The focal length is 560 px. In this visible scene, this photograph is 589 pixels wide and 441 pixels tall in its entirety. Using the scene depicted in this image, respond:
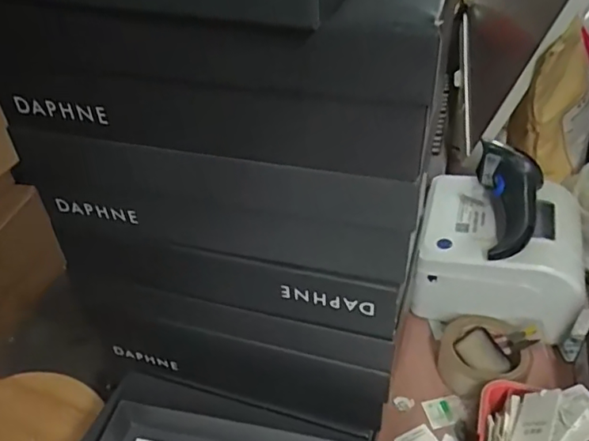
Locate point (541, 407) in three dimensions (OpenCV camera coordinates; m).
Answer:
(0.240, 0.182, 0.543)

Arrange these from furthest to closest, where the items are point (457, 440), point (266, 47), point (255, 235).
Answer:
point (457, 440), point (255, 235), point (266, 47)

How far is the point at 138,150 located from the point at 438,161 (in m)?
0.685

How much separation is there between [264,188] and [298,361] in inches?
7.38

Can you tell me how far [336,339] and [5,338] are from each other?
1.370m

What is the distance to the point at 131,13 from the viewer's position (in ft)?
1.025

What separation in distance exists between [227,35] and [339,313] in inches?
9.06

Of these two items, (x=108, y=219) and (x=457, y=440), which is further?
(x=457, y=440)

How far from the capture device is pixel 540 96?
28.97 inches

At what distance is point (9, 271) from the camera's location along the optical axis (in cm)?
151.8

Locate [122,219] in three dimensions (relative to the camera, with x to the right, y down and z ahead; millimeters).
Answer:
(-136, -1, 442)

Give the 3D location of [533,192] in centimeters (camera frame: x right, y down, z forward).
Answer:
(29.0, -3.4, 67.7)

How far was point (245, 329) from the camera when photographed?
48.5 centimetres

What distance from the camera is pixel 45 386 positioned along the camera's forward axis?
2.596 feet

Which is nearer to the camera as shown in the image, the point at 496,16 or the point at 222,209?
the point at 222,209

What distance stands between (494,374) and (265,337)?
303 millimetres

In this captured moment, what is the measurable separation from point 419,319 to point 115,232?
0.431 meters

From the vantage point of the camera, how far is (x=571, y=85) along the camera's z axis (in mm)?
788

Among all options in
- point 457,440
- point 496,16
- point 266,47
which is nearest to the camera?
point 266,47

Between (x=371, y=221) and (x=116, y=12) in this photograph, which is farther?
(x=371, y=221)

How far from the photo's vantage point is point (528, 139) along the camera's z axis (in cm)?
77.1

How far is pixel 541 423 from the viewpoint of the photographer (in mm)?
531

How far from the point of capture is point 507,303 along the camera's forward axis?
2.207ft
